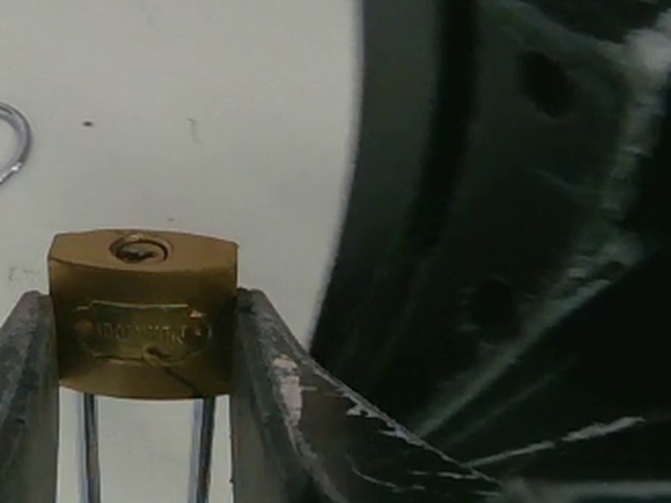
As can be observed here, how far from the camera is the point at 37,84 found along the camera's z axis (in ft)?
1.71

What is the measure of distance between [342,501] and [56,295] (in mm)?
79

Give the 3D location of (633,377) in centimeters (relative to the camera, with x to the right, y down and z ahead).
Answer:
(4.2, 1.8, 14.1)

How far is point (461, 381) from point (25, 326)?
0.06 meters

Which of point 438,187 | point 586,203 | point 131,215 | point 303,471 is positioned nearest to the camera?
point 303,471

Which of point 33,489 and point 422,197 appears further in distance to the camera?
point 422,197

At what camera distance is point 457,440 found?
0.14m

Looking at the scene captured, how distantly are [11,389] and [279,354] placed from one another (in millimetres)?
34

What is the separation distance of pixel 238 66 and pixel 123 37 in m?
0.08

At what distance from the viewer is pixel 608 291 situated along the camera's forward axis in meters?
0.13

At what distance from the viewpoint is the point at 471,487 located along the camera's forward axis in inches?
3.02

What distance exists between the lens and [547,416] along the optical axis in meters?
0.14

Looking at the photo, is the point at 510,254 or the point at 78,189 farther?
the point at 78,189

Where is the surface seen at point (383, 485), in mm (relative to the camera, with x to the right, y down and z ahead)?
(3, 19, 77)

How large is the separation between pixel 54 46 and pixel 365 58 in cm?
45.9

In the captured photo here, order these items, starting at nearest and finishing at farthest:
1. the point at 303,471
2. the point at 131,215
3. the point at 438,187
the point at 303,471 < the point at 438,187 < the point at 131,215

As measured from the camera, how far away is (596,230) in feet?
0.33

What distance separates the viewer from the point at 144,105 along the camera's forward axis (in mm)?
524

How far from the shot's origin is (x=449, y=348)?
0.12 m

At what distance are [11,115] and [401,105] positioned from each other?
1.455ft

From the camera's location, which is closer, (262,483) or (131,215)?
(262,483)

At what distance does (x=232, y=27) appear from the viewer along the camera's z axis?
553mm

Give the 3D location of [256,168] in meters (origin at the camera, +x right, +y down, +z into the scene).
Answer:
(-0.047, -0.048, 0.516)
